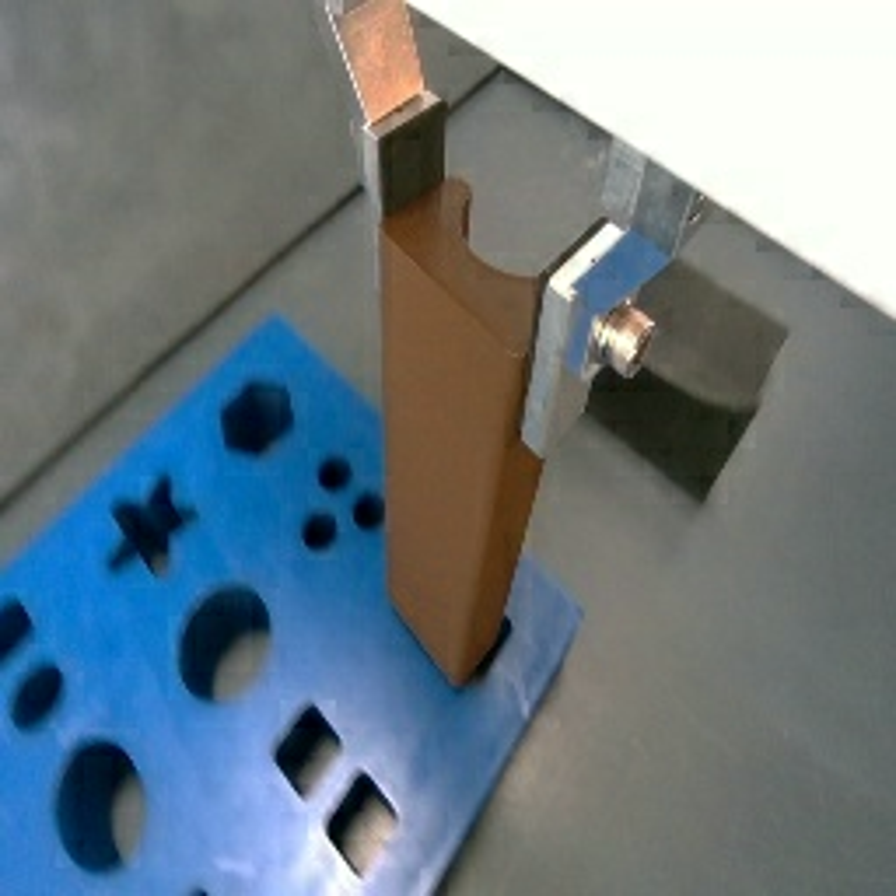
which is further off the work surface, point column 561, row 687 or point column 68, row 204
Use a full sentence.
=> Of point column 561, row 687 and point column 68, row 204, point column 68, row 204 is higher.
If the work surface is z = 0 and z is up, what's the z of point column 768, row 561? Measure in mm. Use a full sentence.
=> Relative to the work surface, the height of point column 768, row 561 is 0 millimetres.
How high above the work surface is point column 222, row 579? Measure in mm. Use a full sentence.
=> Relative to the work surface, the height of point column 222, row 579 is 49 millimetres.
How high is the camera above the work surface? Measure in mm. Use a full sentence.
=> The lens's height over the work surface is 297 millimetres.
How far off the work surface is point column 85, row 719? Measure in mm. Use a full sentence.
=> Point column 85, row 719 is 48 millimetres above the work surface.
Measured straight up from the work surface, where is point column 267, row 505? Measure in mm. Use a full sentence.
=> Point column 267, row 505 is 49 millimetres above the work surface.
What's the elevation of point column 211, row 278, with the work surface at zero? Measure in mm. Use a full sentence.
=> Relative to the work surface, the height of point column 211, row 278 is 17 millimetres.
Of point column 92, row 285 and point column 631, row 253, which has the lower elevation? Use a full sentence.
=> The one that's lower is point column 92, row 285.
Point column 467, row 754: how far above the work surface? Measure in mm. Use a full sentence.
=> Relative to the work surface, the height of point column 467, row 754 is 49 millimetres.
